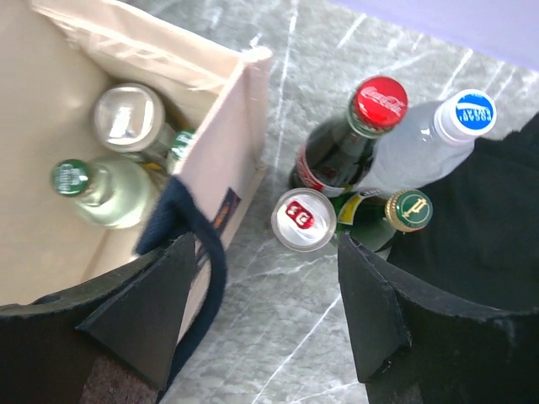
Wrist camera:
To set a sponge in the same half of the image as the part of the canvas bag at x=61, y=66, should the robot put it in the right or left half? Answer: left
Is it wrong to say the green-capped bottle at x=113, y=193 isn't to the right of the silver lid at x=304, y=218? Answer: no
Would a robot be mistaken if it reported that the green-capped bottle at x=113, y=193 appears right of the silver lid in the camera image? Answer: yes
